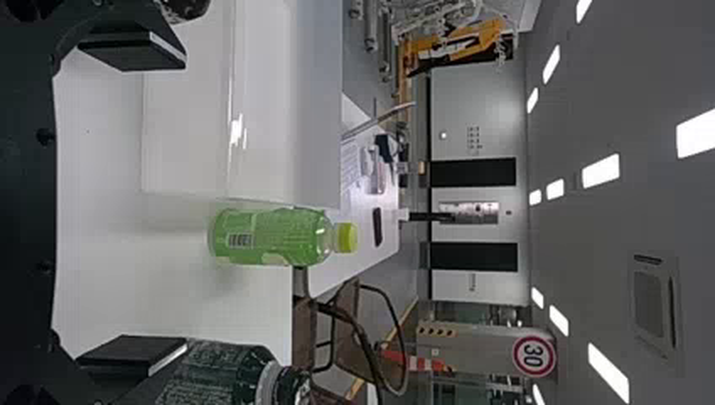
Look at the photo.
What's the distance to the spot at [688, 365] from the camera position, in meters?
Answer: Approx. 2.723 m.
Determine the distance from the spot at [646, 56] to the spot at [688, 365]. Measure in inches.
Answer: Approx. 105.8 in.
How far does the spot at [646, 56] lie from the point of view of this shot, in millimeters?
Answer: Approx. 3409 mm.
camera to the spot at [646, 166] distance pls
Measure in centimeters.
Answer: Approx. 336.5 cm.
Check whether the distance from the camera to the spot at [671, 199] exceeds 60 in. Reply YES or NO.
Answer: YES.
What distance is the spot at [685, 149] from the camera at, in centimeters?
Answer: Approx. 275.8 cm.
